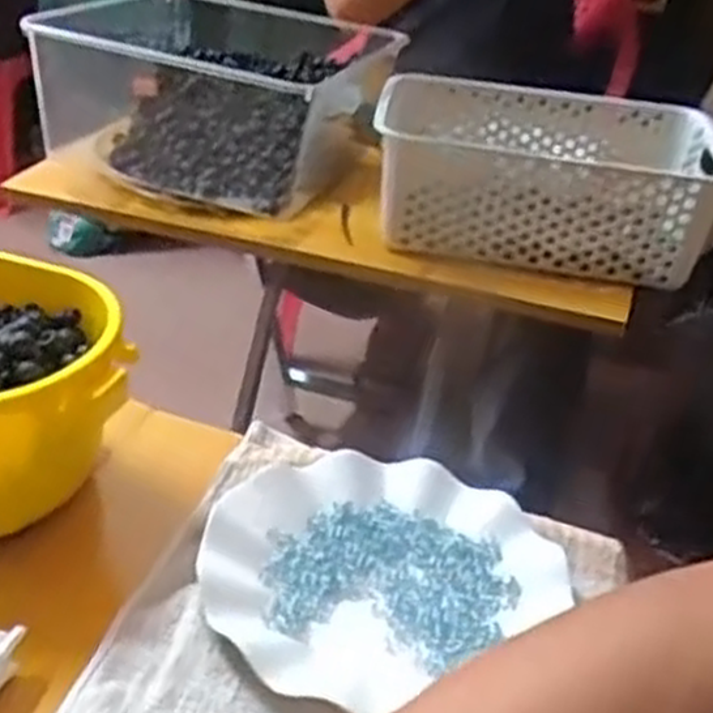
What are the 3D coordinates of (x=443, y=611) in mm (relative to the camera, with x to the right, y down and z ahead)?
(43, 127, 526)

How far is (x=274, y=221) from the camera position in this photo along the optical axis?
0.966 metres

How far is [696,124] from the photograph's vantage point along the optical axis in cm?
99.7

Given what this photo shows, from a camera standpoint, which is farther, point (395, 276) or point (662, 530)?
point (662, 530)

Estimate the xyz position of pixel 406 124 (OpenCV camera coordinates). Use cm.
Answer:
(5.1, -23.8, 105.0)

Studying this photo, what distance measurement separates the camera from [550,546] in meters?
0.566

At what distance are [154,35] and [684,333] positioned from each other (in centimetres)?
72.9

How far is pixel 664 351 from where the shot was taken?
131.7cm

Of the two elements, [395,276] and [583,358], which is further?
[583,358]

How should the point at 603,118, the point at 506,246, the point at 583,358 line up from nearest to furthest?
the point at 506,246, the point at 603,118, the point at 583,358

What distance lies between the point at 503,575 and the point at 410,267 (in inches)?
16.43

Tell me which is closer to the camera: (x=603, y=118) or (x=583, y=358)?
(x=603, y=118)

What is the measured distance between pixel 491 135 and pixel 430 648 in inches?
26.53

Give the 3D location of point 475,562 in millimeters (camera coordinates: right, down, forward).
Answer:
(62, 107, 552)

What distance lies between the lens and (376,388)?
61.63 inches

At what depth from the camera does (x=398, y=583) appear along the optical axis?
538mm

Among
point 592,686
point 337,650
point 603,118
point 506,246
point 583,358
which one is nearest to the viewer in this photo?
point 592,686

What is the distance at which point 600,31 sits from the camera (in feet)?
6.144

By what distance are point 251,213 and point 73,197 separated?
176mm

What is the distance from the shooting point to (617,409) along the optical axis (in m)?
1.370

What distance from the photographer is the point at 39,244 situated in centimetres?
210.3

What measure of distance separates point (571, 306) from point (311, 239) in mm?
241

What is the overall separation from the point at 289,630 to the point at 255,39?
31.83 inches
